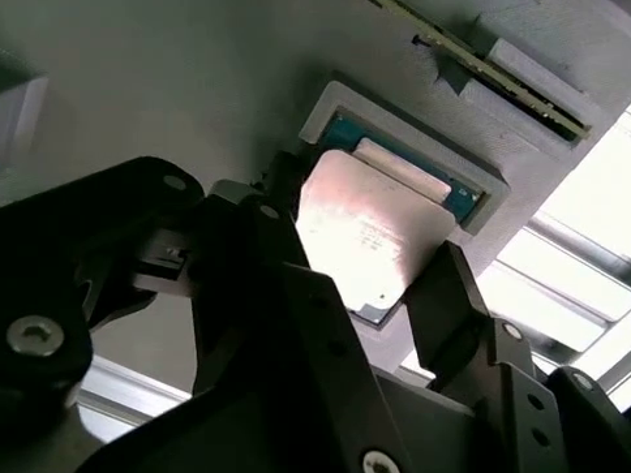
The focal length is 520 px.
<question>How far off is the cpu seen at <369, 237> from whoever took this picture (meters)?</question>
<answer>About 0.149 meters.</answer>
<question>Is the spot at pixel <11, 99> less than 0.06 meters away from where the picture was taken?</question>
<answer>Nope.</answer>
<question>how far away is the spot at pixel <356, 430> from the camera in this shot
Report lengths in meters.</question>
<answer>About 0.067 meters.</answer>
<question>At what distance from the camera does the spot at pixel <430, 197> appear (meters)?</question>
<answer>About 0.144 meters.</answer>
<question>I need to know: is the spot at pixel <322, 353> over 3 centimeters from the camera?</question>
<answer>Yep.</answer>
